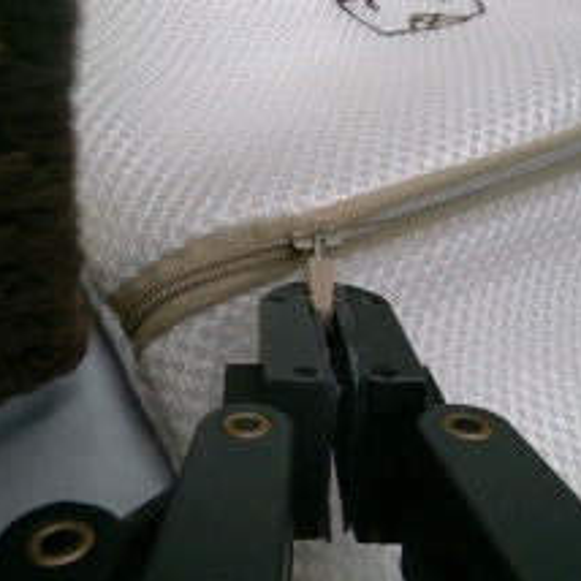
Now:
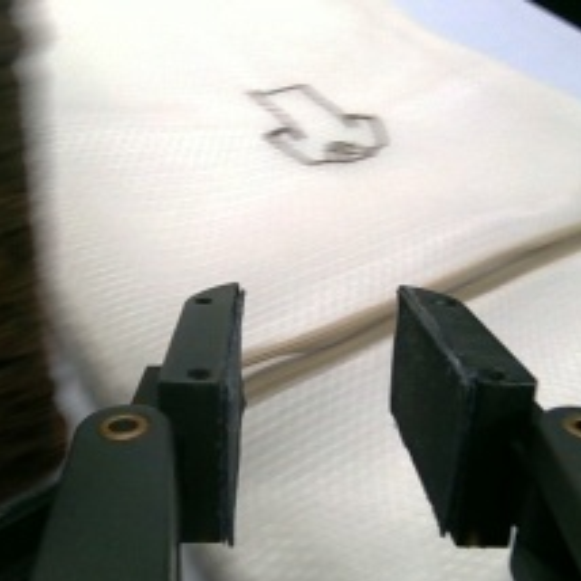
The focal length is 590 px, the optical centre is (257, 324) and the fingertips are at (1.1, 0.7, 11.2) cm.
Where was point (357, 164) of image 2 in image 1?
[447, 30]
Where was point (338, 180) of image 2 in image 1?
[423, 48]
